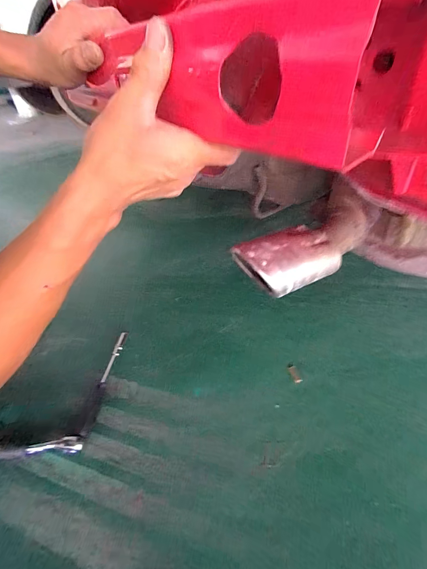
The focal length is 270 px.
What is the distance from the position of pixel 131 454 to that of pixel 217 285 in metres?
0.380

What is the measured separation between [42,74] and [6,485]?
1.788 ft

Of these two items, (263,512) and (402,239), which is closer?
(402,239)

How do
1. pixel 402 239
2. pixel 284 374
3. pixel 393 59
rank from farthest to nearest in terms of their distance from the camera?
1. pixel 284 374
2. pixel 402 239
3. pixel 393 59

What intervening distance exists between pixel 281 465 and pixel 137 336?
13.57 inches

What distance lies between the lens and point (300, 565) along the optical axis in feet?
1.137

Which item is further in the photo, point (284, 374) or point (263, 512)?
point (284, 374)

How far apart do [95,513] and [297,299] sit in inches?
19.30

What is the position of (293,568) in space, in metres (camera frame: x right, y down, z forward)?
(0.091, 0.317, 0.345)

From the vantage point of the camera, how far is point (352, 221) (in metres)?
0.327

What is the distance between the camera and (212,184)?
0.502 m

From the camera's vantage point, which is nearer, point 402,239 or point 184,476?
point 402,239

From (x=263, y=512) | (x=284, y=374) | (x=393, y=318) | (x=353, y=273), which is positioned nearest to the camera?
(x=263, y=512)

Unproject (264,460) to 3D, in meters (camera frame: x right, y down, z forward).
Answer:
(0.071, 0.242, 0.409)

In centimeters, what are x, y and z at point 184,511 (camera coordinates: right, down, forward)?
(-3.6, 28.0, 37.7)

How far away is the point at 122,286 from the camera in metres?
0.713

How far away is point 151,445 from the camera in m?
0.437

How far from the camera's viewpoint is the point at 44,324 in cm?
25.1

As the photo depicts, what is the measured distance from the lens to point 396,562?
13.33 inches

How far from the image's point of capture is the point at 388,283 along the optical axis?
2.108 feet

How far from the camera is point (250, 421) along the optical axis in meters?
0.444

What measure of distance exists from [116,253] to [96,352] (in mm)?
330

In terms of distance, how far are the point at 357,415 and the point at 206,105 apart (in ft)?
1.555
